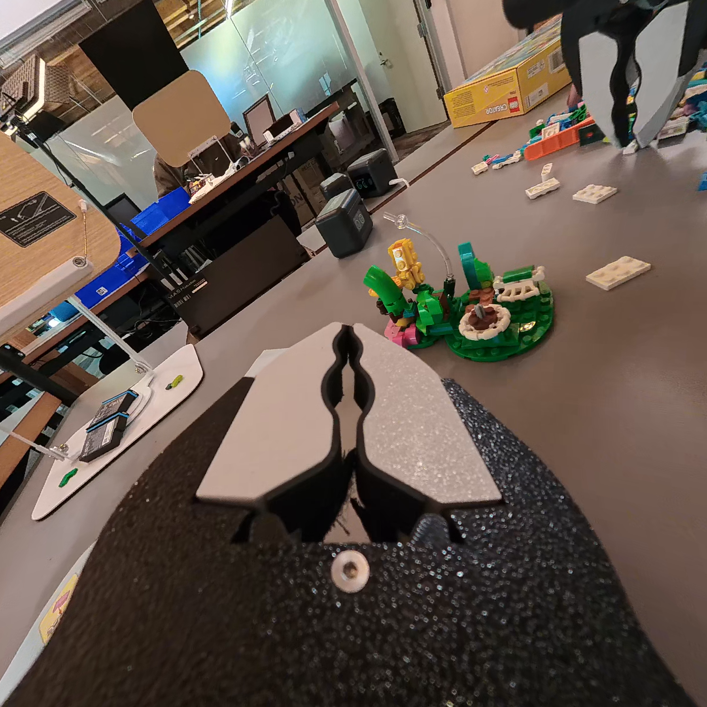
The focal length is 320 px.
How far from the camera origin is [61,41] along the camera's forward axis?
2550 mm

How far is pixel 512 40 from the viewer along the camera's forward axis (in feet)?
12.703

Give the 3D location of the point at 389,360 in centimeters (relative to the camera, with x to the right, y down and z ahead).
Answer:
(1.1, 0.2, 10.4)

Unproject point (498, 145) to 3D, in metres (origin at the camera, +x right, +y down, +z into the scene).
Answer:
(0.200, -0.289, 0.443)

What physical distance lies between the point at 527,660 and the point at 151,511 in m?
0.065

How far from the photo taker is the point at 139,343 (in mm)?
1804

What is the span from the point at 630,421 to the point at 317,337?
134mm

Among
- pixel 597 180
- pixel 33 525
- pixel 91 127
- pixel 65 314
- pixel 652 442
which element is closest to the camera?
pixel 652 442

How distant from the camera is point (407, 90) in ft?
13.998

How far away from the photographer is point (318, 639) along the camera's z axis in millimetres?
43

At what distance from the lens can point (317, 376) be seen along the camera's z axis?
0.096 metres

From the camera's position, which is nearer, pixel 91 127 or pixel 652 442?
pixel 652 442

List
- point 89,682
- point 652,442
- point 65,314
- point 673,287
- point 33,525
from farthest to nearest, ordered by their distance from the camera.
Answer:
point 65,314, point 33,525, point 673,287, point 652,442, point 89,682

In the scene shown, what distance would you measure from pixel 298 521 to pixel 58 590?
25.8cm

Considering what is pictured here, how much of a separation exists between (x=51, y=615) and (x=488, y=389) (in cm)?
30.1

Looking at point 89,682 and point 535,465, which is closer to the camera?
point 89,682

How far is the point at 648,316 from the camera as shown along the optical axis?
16.3 cm

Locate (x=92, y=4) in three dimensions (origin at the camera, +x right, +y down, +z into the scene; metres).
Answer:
(-2.128, -2.832, 2.508)

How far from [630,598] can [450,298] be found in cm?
16.3

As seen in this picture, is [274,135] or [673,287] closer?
[673,287]

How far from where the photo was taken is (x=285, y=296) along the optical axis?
0.438 m

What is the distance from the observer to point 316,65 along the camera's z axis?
10.680ft

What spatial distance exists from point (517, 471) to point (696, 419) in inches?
4.33
